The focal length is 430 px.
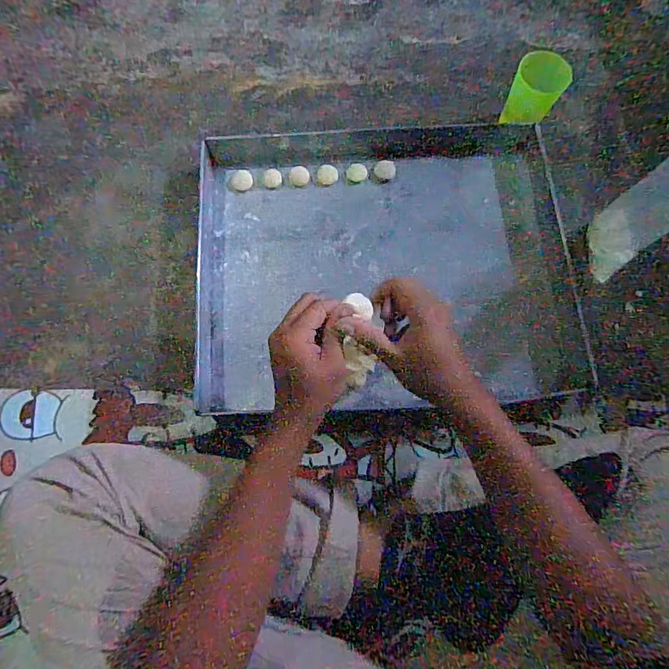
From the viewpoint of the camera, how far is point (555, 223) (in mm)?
601

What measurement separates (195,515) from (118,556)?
7.2 cm

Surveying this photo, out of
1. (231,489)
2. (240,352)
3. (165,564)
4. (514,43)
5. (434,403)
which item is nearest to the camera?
(165,564)

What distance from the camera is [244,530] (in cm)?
43.7

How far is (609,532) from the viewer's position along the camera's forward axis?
1.225 feet

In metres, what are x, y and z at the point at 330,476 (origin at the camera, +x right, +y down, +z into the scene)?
(-0.004, 0.153, 0.465)

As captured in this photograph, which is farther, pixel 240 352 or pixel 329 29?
pixel 329 29

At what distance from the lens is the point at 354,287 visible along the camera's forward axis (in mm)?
638

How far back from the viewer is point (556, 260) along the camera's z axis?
1.976ft

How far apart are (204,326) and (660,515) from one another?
1.799ft

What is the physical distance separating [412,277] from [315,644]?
0.464 m

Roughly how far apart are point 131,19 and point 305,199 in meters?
0.471

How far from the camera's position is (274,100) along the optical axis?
0.722 metres

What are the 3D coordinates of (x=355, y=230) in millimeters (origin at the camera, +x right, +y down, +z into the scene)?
(32, -158, 657)

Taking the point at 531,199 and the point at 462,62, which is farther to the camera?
the point at 462,62

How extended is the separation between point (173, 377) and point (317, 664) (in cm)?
38.8

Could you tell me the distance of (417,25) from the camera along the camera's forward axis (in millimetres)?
769

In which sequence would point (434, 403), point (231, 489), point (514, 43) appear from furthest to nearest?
point (514, 43) → point (434, 403) → point (231, 489)

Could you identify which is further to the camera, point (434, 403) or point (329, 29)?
point (329, 29)

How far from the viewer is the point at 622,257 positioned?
0.581 m

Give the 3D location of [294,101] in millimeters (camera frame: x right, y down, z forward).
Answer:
(-66, -388, 720)

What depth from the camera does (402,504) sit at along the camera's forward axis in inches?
18.30

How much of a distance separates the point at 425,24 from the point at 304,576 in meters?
0.888
